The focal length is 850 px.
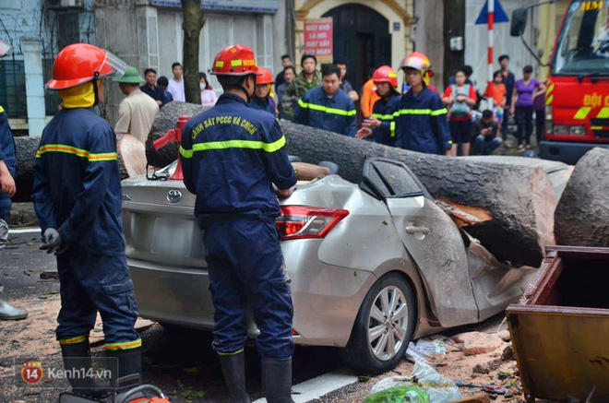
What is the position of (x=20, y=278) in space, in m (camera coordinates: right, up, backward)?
(-2.52, -0.68, -7.54)

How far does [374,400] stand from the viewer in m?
4.16

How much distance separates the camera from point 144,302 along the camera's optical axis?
15.9 ft

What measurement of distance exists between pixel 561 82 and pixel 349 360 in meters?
6.45

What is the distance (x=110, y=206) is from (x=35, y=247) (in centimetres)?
497

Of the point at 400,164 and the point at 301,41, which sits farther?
the point at 301,41

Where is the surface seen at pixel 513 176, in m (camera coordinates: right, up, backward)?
(1.49, 0.18, -6.06)

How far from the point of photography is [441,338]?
5.81 metres

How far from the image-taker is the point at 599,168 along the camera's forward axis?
570cm

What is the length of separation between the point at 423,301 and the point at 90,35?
13570 millimetres

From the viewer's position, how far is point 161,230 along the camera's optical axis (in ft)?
15.7

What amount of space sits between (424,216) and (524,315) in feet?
4.99

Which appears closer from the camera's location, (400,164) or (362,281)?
(362,281)

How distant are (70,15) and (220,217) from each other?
14.2 meters

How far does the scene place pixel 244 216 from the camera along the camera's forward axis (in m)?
4.20

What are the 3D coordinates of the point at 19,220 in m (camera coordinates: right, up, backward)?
(-3.49, -0.24, -10.41)

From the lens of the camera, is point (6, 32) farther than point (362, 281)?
Yes

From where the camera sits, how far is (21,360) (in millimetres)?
4508

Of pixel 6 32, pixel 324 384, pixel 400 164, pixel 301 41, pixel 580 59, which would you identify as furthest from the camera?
pixel 301 41

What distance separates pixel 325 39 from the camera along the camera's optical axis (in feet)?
56.4

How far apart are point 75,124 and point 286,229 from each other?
1223mm

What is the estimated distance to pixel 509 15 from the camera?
2502cm

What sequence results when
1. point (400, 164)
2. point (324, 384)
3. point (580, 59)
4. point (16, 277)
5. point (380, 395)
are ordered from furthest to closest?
point (580, 59) > point (16, 277) > point (400, 164) > point (324, 384) > point (380, 395)
